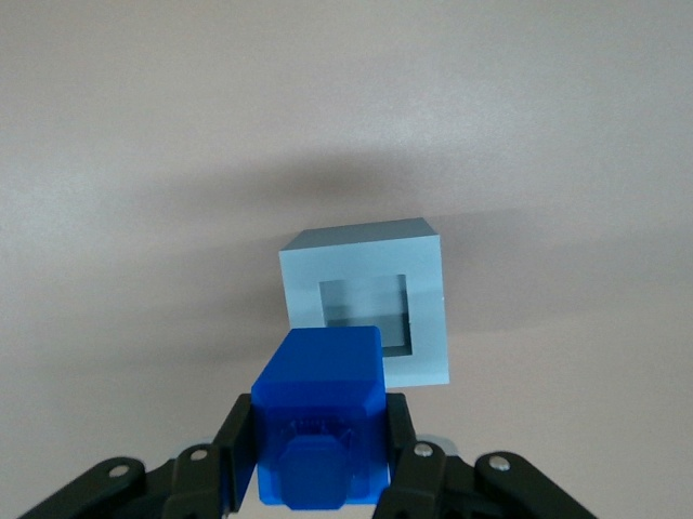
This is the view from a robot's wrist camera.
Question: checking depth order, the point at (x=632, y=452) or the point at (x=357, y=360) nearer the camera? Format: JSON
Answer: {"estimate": "point at (x=357, y=360)"}

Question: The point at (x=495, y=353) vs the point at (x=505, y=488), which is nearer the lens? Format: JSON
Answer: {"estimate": "point at (x=505, y=488)"}

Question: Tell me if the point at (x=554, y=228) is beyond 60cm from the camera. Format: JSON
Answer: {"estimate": false}

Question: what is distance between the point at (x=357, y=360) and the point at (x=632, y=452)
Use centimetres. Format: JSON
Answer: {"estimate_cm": 30}

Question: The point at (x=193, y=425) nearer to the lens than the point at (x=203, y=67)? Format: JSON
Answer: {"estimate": false}

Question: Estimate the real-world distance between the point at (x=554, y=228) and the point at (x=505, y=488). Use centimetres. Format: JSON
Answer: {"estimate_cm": 25}

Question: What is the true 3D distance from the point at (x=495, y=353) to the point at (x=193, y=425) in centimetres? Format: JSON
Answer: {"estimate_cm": 26}

